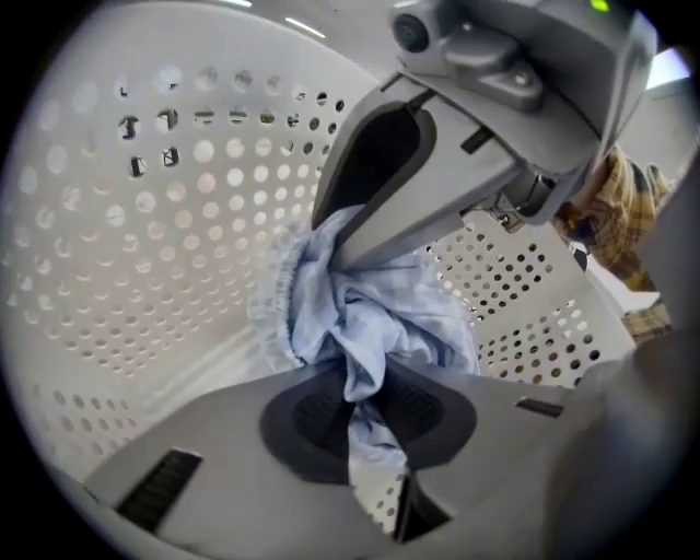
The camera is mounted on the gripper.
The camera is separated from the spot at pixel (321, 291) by 97 mm.
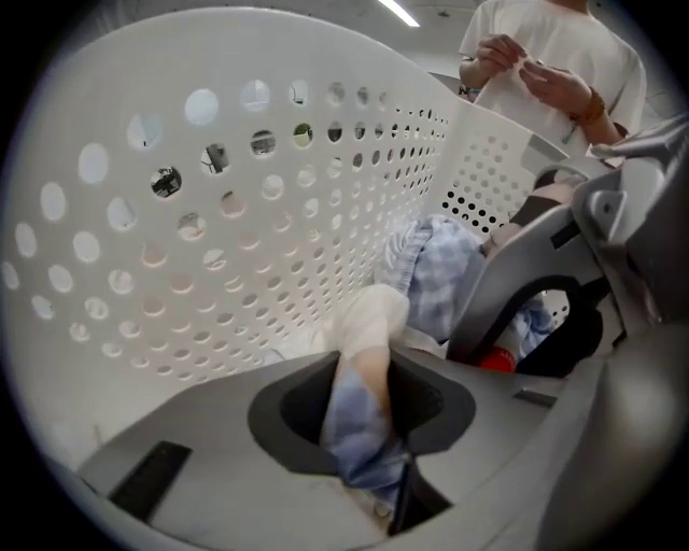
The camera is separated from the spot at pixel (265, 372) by 67 mm.
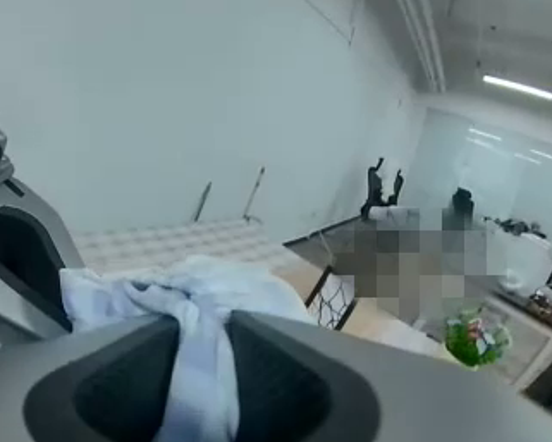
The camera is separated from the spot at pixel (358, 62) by 2150 mm.
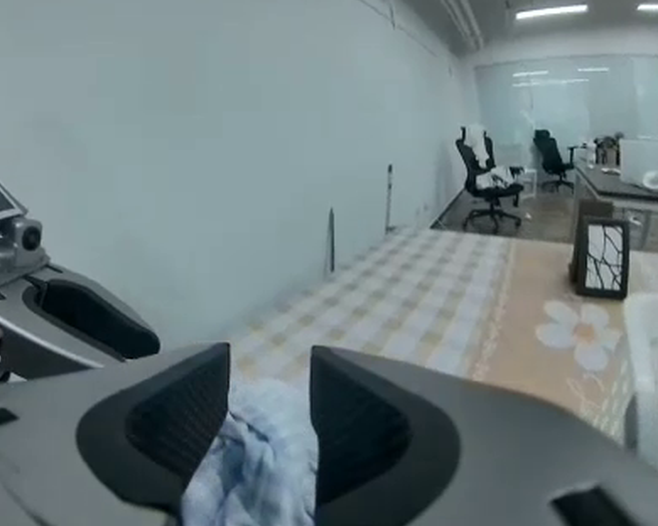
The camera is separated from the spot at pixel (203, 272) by 789 mm.
